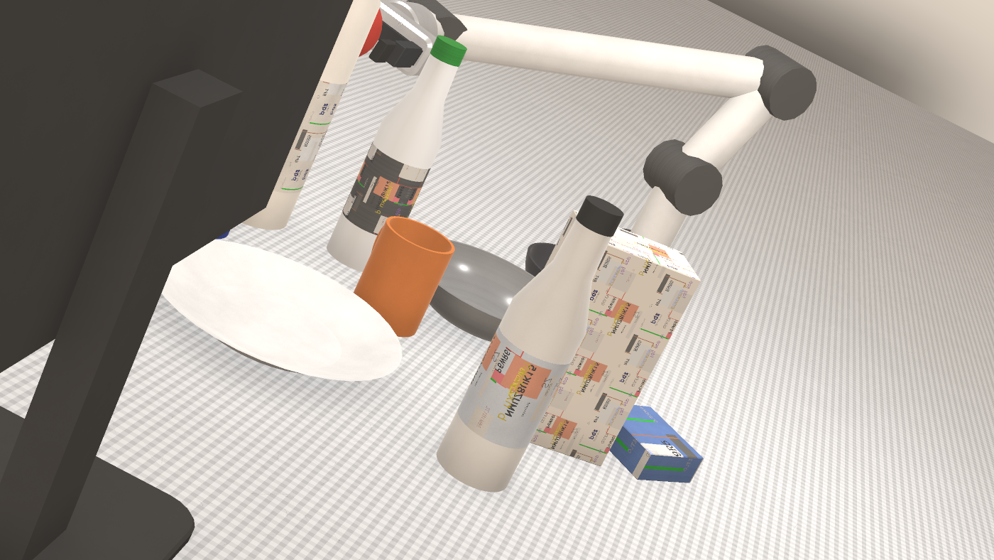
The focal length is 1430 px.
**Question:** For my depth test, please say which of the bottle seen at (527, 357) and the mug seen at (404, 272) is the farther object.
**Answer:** mug

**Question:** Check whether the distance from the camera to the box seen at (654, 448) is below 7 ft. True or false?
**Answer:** true

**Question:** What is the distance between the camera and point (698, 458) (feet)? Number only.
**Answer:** 4.1

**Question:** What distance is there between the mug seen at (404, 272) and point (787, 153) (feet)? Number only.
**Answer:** 6.6

